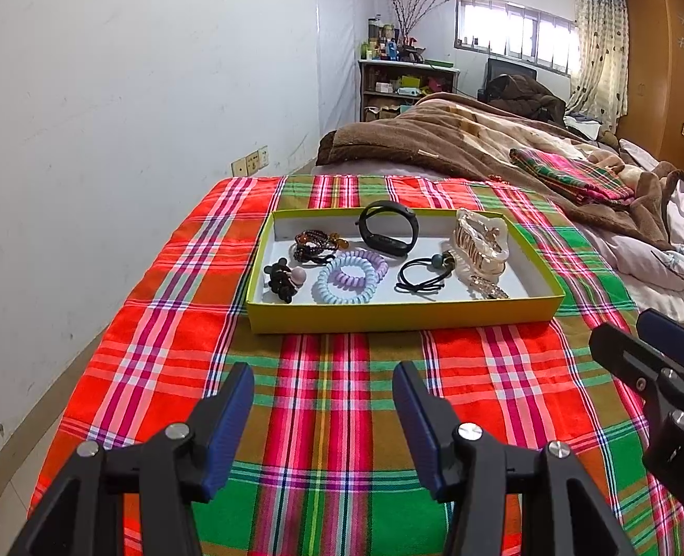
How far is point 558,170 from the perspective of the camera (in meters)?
0.699

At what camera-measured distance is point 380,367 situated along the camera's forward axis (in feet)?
0.746

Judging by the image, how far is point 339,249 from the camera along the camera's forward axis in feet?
1.112

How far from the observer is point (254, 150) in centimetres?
126.6

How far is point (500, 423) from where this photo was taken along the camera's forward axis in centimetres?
18.7

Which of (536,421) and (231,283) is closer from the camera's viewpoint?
(536,421)

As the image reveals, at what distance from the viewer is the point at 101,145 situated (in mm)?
613

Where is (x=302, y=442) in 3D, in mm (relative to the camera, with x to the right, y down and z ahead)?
(-24, 104, 182)

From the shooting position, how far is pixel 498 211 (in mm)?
429

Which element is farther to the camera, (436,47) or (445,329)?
(436,47)

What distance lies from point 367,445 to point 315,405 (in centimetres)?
4.5

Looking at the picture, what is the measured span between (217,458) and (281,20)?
1624 millimetres

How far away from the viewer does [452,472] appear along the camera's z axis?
0.214 ft

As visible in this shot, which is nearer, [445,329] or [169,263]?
[445,329]

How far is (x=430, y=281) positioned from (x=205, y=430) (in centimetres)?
24.3

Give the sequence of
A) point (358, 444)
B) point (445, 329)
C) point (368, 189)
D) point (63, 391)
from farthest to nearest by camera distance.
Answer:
point (63, 391)
point (368, 189)
point (445, 329)
point (358, 444)

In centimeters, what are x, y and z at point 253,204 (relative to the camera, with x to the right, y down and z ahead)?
(-11.9, -10.0, 41.3)

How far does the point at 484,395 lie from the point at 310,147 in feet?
5.748

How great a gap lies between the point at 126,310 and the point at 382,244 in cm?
26.9

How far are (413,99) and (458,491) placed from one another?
256.9cm

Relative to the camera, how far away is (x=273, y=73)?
1201mm

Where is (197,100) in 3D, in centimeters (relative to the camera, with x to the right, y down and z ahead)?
(-47.6, -60.9, 88.1)

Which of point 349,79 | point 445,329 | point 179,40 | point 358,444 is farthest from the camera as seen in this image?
point 349,79
